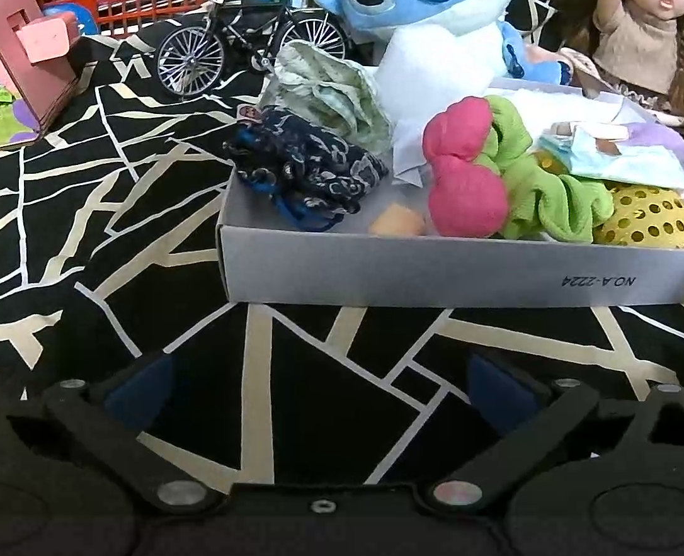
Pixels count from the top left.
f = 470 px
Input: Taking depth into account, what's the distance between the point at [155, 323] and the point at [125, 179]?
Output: about 123 millimeters
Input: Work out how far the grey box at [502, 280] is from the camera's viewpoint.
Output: about 176 millimeters
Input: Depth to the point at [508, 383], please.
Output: about 110 millimeters
